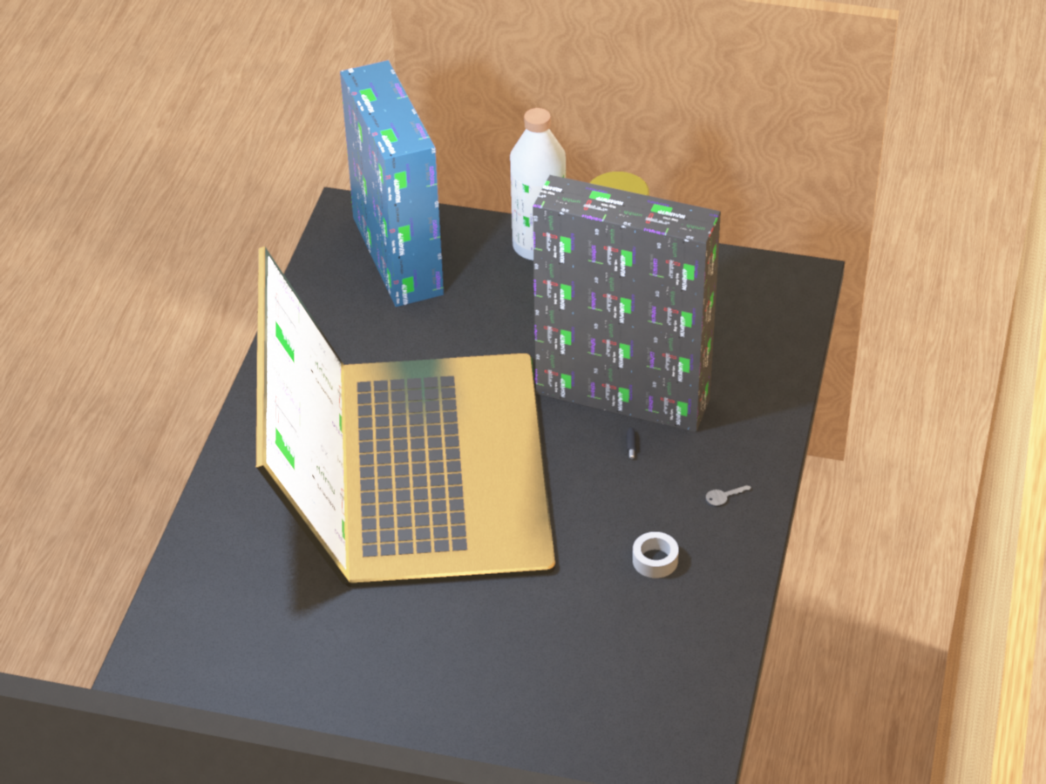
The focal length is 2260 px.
Range to the box at <392, 182>? Use a full sentence.
Answer: The depth of the box at <392, 182> is 8.4 feet.
Range to the laptop at <399, 454>? Use a full sentence.
Answer: The depth of the laptop at <399, 454> is 8.2 feet.
Range to the key at <722, 496>? Use a full sentence.
Answer: The depth of the key at <722, 496> is 8.1 feet.
Range to the point at <652, 227>? Use a full sentence.
Answer: The depth of the point at <652, 227> is 7.7 feet.
Range to the bottle at <532, 174>? Use a full sentence.
Answer: The depth of the bottle at <532, 174> is 8.7 feet.
Range to the point at <563, 355>? Use a full sentence.
Answer: The depth of the point at <563, 355> is 8.3 feet.
